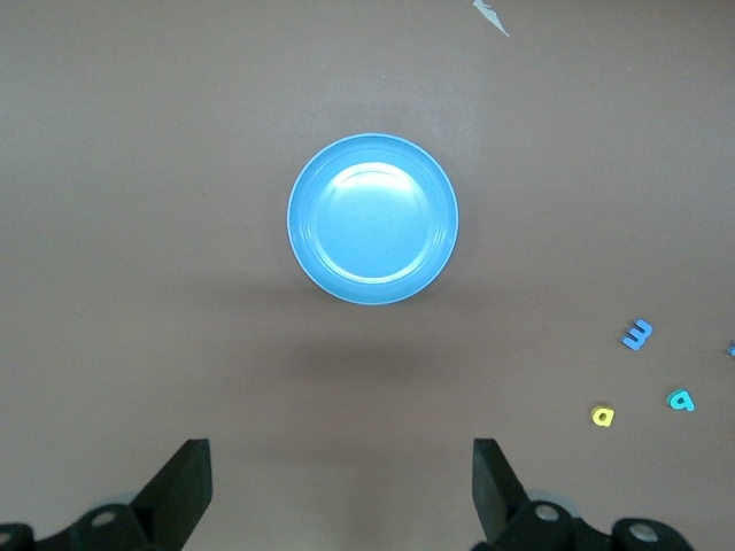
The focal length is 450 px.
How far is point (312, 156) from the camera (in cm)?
52.3
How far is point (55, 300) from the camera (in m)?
0.554
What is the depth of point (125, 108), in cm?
51.2
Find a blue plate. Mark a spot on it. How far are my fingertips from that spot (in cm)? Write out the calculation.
Where the fingertips would meet: at (343, 448), depth ≈ 16.4 cm
Blue plate: at (373, 217), depth ≈ 53.0 cm
Ahead = object depth - fingertip depth = 53.0 - 16.4 = 36.6 cm
Right of the fingertips ≈ 1.4 cm
Down from the fingertips ≈ -13.7 cm
Total distance = sqrt(ahead^2 + right^2 + down^2) = sqrt(36.6^2 + 1.4^2 + (-13.7)^2) = 39.1 cm
